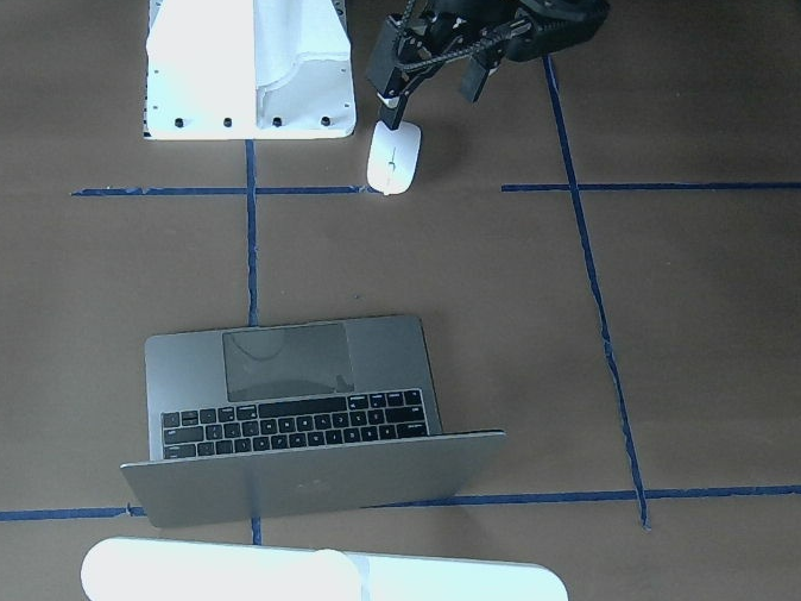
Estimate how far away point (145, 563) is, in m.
0.467
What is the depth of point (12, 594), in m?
0.789
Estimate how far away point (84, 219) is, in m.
0.970
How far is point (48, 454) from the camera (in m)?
0.849
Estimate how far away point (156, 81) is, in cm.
104.9
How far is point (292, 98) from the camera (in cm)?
104.1
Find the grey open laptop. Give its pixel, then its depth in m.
(214, 438), 0.852 m
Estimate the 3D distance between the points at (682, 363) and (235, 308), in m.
0.508
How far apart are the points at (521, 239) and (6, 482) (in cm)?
64.6
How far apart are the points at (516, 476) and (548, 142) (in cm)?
47.0
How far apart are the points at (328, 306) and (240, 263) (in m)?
0.117
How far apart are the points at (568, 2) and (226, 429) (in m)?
0.497
